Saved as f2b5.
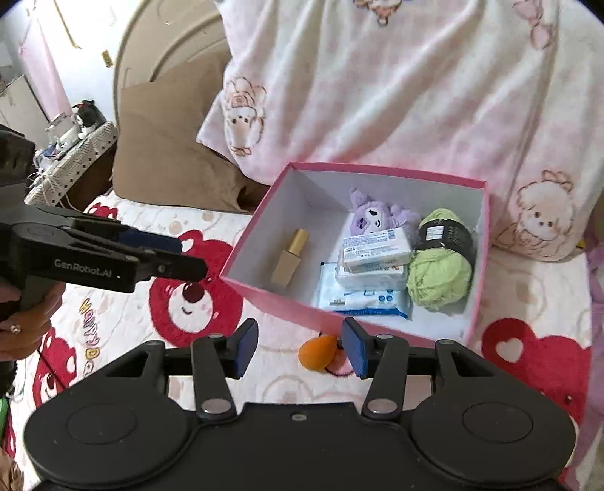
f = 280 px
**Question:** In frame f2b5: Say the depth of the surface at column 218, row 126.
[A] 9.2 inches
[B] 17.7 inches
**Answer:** [B] 17.7 inches

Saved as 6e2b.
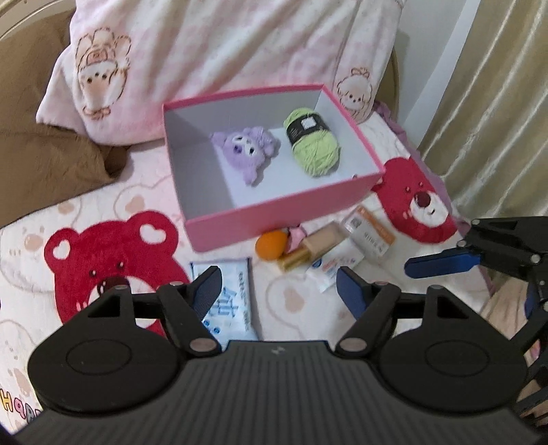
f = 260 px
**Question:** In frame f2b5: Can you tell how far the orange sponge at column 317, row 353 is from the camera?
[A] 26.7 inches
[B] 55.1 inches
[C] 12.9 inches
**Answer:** [C] 12.9 inches

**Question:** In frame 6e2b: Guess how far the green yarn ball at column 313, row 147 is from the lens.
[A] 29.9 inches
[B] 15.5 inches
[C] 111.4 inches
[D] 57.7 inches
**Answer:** [B] 15.5 inches

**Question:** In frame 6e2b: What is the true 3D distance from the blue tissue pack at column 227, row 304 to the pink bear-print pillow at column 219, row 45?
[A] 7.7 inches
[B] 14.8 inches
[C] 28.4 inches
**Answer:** [B] 14.8 inches

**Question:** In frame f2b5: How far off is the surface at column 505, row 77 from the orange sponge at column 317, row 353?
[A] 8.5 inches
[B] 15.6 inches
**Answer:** [B] 15.6 inches

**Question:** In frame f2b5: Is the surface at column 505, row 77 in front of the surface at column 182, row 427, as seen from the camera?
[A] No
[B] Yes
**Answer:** [A] No

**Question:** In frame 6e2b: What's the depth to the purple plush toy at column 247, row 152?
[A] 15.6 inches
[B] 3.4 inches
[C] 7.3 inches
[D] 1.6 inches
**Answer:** [A] 15.6 inches

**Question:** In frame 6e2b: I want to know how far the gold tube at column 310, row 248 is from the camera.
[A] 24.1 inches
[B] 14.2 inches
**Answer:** [B] 14.2 inches

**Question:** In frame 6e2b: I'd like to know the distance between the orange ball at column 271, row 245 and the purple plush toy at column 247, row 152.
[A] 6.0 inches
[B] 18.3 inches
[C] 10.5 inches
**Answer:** [A] 6.0 inches

